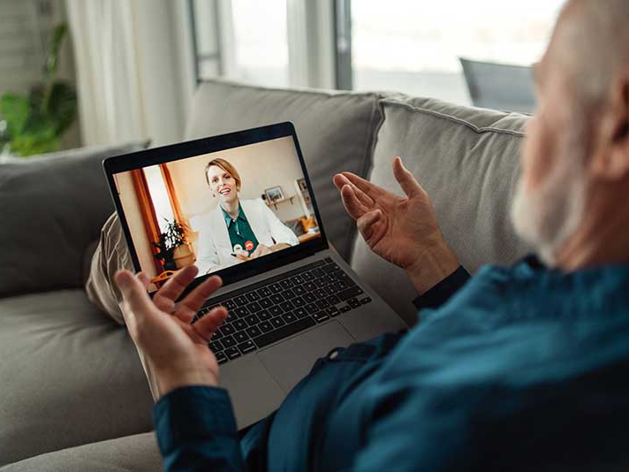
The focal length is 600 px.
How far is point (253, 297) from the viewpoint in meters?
1.04

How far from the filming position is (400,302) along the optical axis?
1138 millimetres

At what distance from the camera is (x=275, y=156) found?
3.67 ft

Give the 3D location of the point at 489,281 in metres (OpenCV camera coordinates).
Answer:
(0.17, 0.04, 0.60)

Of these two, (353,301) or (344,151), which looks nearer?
(353,301)

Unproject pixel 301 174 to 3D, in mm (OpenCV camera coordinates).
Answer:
(-24, -117, 1150)

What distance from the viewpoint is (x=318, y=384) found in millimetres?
807

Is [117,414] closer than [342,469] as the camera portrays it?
No

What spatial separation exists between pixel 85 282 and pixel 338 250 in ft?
2.51

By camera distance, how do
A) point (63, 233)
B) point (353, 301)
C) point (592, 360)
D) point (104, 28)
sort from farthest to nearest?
point (104, 28) → point (63, 233) → point (353, 301) → point (592, 360)

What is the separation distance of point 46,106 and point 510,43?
2680 millimetres

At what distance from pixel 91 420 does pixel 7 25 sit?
328cm

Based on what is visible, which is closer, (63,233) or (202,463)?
(202,463)

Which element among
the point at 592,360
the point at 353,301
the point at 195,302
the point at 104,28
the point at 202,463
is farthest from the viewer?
the point at 104,28

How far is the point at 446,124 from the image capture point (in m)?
1.17

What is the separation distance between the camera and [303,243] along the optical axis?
1.13 m

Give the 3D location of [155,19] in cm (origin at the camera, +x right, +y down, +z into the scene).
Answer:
(-86, -117, 326)

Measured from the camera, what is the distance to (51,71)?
11.6 feet

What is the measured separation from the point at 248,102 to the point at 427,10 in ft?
3.64

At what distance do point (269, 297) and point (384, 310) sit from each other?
20cm

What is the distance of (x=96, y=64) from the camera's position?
3.41m

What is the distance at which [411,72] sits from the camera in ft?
8.55

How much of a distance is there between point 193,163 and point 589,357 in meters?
0.74
